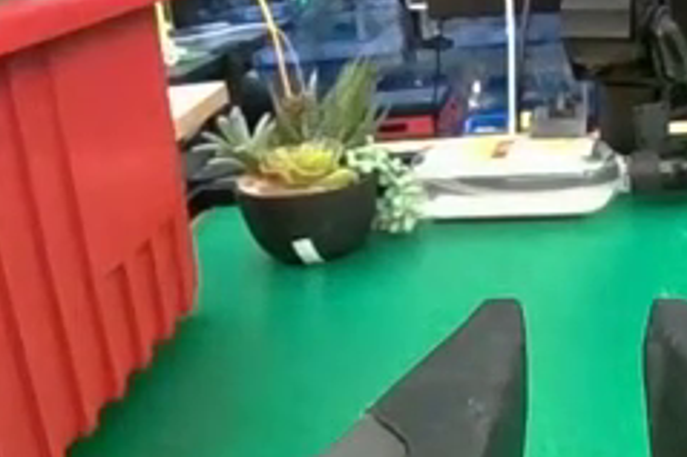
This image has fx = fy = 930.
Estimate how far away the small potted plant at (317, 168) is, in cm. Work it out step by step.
Physical span ≈ 12.8 cm
Opposite edges: (286, 94), (351, 250)
Apparent span = sqrt((351 - 286)^2 + (250 - 94)^2) = 169 px
Distance = focal length * physical span / apparent span = 930 * 12.8 / 169 = 70.4 cm
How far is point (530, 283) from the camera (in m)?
0.589
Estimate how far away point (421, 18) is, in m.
1.320
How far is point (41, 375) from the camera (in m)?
0.404
